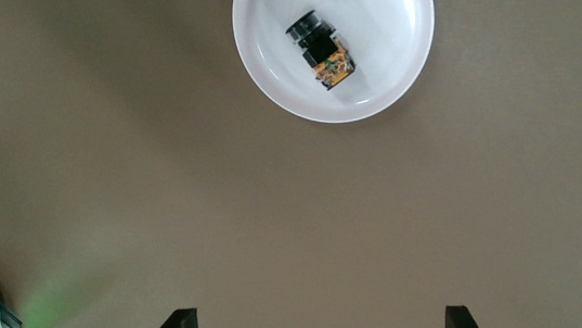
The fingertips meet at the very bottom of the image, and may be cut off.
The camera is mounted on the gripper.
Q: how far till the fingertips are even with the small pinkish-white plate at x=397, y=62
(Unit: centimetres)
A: Roughly 24.6 cm ahead of the tips.
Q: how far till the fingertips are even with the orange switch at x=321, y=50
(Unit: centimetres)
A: Roughly 22.9 cm ahead of the tips.
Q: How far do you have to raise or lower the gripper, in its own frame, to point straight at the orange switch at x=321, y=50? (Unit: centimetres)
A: Go 13.3 cm up.
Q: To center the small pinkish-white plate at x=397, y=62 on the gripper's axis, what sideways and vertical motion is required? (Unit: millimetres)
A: It's 58 mm right and 125 mm up.
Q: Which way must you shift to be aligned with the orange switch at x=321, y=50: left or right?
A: For the orange switch at x=321, y=50, it's left.
